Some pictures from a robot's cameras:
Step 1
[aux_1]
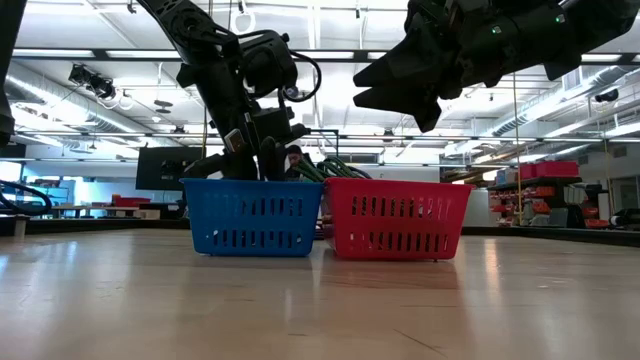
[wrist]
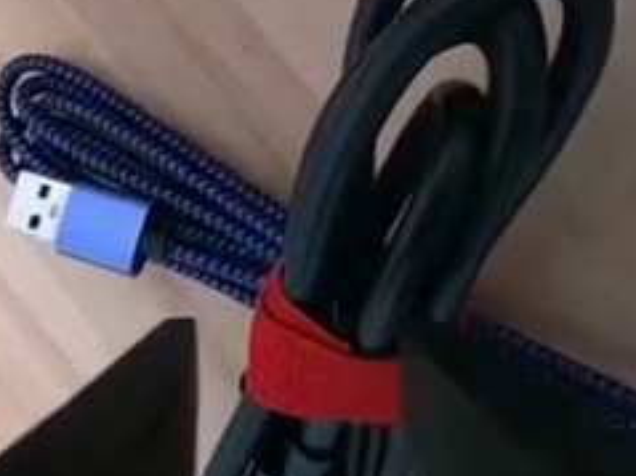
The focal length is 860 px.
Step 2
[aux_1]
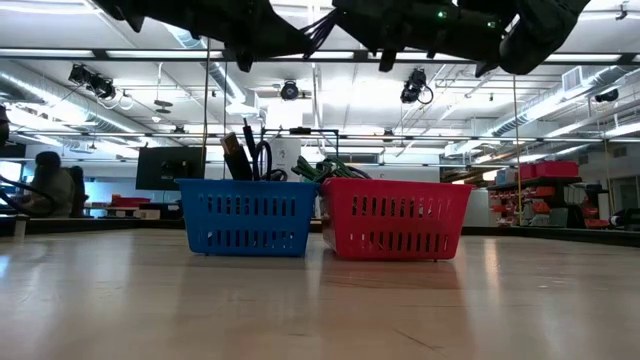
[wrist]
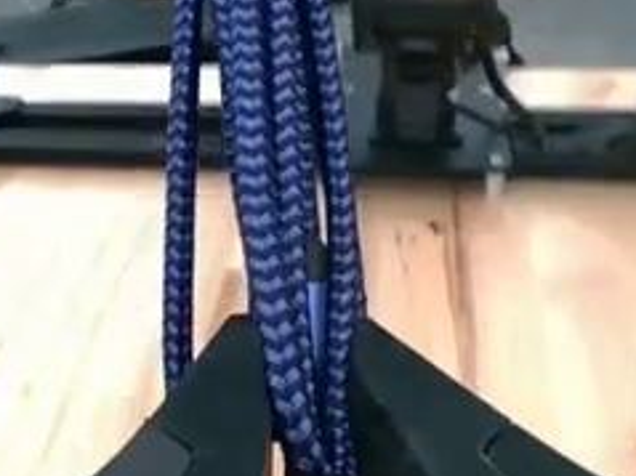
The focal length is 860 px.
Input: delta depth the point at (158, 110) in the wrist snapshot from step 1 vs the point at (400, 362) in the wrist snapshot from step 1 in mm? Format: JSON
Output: {"result_mm": 56}
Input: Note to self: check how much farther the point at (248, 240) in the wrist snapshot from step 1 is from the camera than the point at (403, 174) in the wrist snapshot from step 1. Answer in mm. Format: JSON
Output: {"result_mm": 44}
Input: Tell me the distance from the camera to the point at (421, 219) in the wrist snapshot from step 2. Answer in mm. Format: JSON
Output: {"result_mm": 579}
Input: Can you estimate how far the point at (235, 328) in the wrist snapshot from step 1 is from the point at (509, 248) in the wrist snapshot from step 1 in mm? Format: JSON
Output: {"result_mm": 55}
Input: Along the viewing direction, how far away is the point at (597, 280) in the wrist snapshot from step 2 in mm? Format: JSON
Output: {"result_mm": 523}
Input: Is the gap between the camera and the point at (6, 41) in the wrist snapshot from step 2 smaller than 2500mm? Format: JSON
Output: {"result": true}
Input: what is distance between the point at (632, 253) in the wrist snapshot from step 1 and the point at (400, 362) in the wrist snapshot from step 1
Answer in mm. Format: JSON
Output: {"result_mm": 49}
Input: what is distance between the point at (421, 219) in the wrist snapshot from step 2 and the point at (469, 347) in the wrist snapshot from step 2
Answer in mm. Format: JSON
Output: {"result_mm": 125}
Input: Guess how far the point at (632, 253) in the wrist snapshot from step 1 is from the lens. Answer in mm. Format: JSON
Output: {"result_mm": 139}
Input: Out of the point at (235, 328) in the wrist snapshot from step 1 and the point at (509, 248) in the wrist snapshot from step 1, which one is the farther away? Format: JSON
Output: {"result": "point at (235, 328) in the wrist snapshot from step 1"}
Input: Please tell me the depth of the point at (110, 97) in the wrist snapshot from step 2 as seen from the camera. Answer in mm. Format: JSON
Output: {"result_mm": 723}
